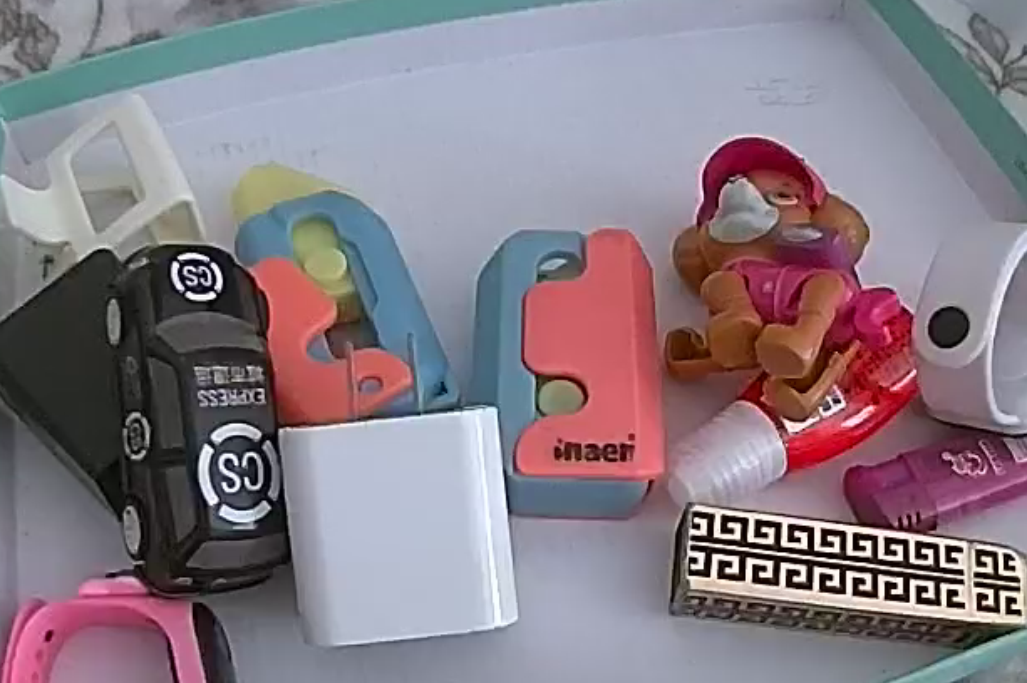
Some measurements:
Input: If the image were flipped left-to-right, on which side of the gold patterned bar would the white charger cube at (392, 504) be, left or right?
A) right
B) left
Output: A
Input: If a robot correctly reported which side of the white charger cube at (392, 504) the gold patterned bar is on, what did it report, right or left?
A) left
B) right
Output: B
